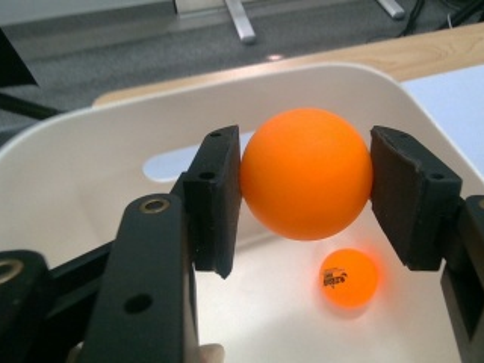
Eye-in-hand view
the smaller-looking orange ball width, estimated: 4.0cm
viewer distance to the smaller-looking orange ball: 22.4cm
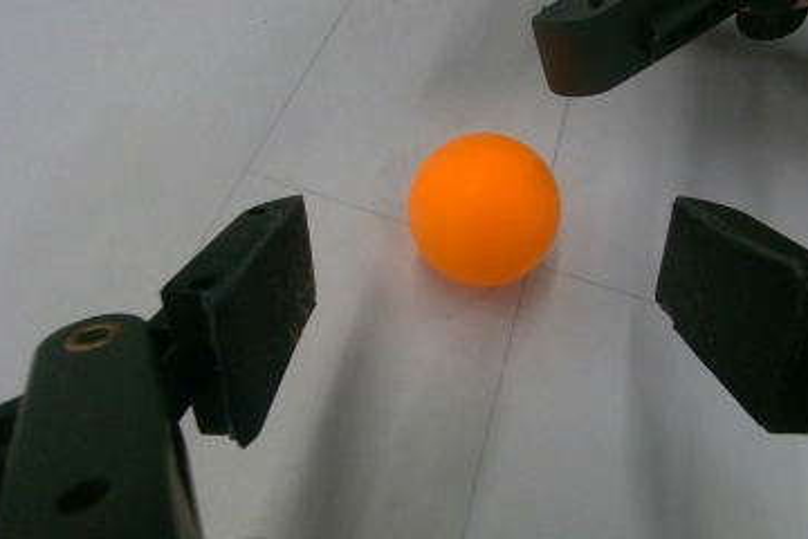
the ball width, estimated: 3.8cm
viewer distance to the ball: 11.4cm
